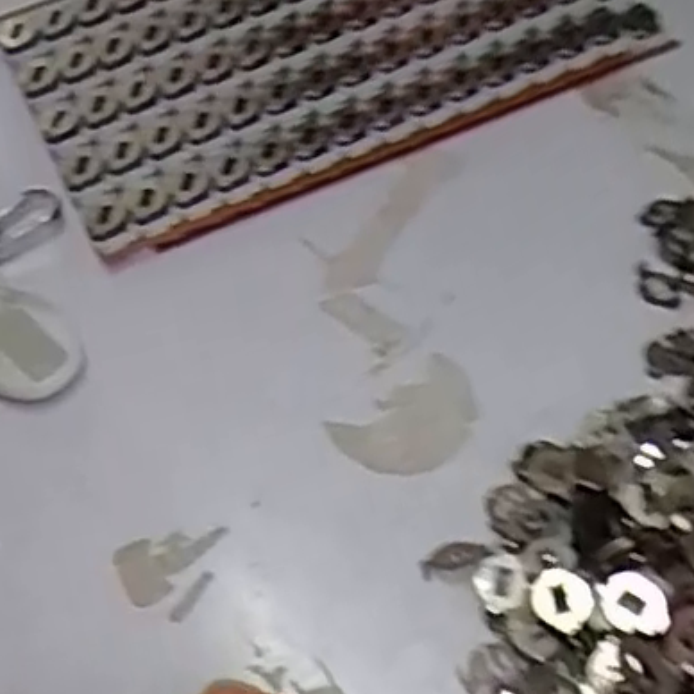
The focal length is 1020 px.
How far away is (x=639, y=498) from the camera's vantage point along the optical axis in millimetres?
321

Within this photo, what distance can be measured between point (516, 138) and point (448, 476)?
0.16 meters

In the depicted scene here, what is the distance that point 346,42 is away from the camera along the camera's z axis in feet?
1.49

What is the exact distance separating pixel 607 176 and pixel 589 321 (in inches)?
2.93

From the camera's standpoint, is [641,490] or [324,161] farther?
[324,161]

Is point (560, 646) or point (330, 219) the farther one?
point (330, 219)

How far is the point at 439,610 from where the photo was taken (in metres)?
0.32

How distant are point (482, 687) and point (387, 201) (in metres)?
0.20

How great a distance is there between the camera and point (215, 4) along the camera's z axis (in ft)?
1.54

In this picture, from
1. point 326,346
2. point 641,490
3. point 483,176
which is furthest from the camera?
point 483,176

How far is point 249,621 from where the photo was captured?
12.79 inches

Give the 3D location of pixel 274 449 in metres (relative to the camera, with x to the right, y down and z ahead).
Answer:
(-0.026, 0.036, 0.357)

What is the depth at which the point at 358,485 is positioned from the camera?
352 millimetres

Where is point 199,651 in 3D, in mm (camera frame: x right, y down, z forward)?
(-47, 97, 320)

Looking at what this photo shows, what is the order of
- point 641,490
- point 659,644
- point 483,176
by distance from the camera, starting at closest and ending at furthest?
point 659,644, point 641,490, point 483,176

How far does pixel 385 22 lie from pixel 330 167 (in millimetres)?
82

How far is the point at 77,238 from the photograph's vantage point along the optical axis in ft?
1.35

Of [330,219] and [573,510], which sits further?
[330,219]

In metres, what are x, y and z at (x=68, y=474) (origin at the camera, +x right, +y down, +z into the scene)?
(-0.099, 0.045, 0.357)

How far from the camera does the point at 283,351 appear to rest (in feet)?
1.25

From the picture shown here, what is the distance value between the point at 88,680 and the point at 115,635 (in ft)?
0.05

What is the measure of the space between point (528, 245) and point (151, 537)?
18.1 centimetres

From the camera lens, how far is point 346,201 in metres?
0.42
